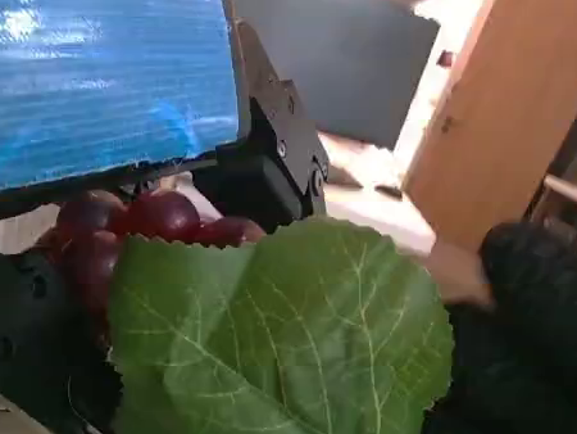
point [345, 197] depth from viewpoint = 1.3 metres.
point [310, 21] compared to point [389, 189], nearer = Point [310, 21].
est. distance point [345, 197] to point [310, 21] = 0.5 metres.
